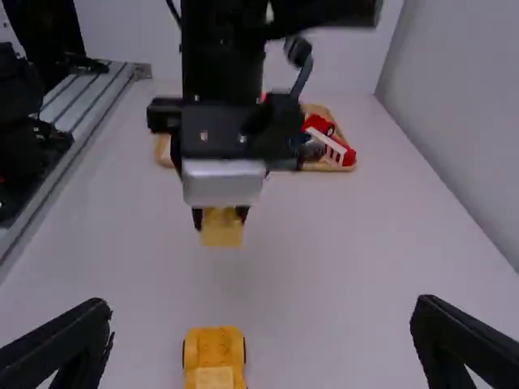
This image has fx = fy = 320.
### Turn the image a quarter turn anticlockwise: which of the small paler yellow block at (222, 226) or the car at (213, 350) is then nearer the left-hand edge?
the small paler yellow block

### Which is nearer to bumping into the bottom border of the picture: the small paler yellow block at (222, 226) or the car?
the car

